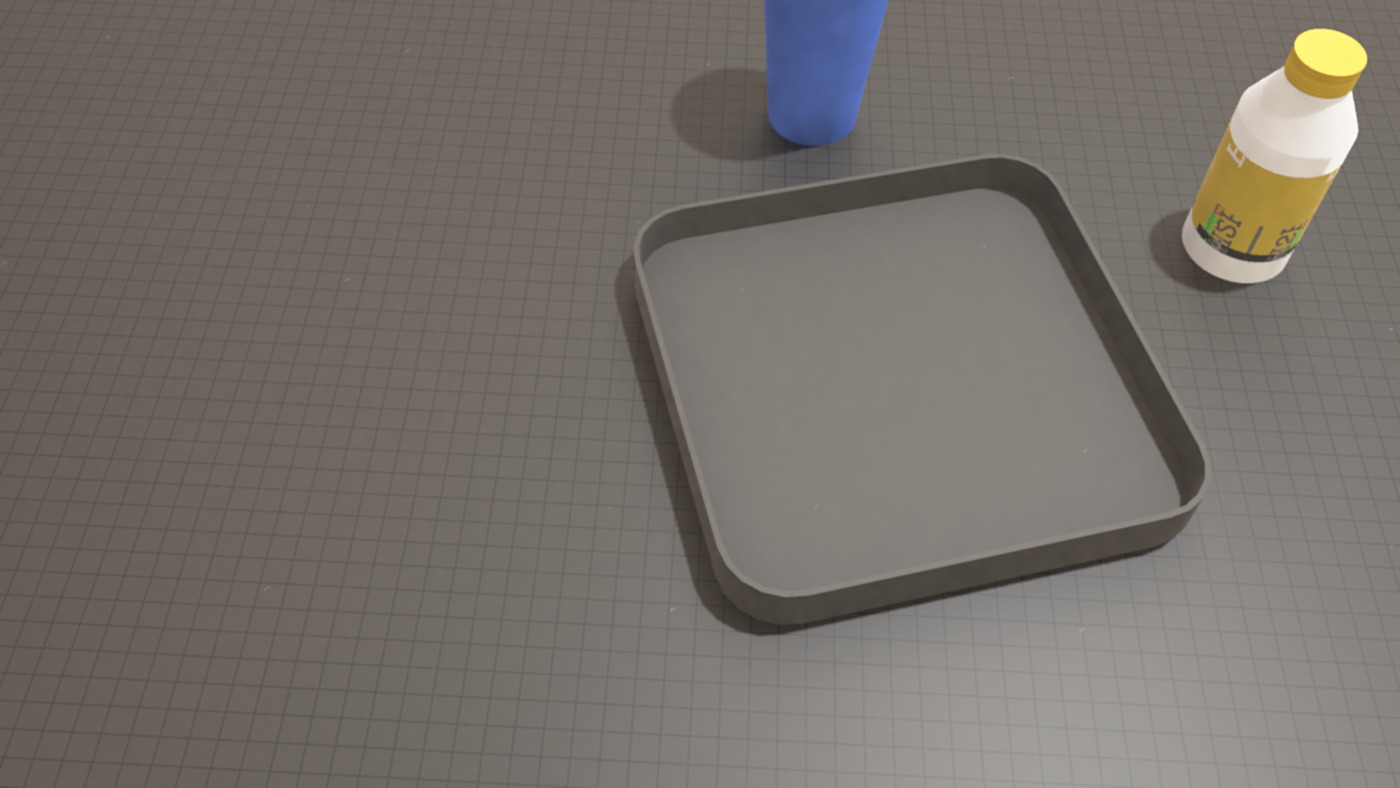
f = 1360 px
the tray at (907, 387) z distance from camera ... 0.621 m
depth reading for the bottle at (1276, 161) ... 0.604 m
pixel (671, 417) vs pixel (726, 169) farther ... pixel (726, 169)
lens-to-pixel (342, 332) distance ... 0.637 m
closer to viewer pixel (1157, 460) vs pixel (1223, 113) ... pixel (1157, 460)
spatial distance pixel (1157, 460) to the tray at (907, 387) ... 0.114 m
